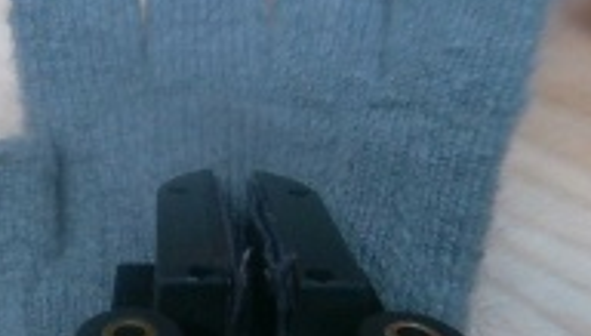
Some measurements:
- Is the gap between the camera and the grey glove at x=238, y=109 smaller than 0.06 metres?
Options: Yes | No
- No
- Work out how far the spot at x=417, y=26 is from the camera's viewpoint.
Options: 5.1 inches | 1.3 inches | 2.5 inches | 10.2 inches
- 5.1 inches
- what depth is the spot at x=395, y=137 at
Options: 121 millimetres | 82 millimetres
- 121 millimetres
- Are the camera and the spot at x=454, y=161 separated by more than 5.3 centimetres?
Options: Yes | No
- Yes
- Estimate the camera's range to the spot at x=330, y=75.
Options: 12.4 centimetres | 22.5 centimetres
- 12.4 centimetres
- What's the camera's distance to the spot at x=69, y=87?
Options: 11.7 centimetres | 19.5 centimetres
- 11.7 centimetres
